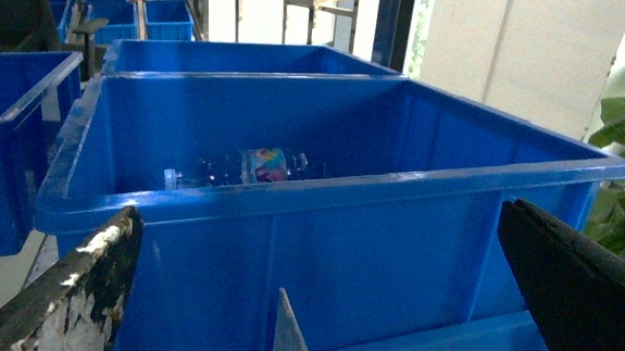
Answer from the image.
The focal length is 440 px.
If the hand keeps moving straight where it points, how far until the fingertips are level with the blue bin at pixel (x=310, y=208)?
~142 millimeters
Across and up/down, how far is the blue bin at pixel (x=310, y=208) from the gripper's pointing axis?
right 6 millimeters / down 127 millimeters
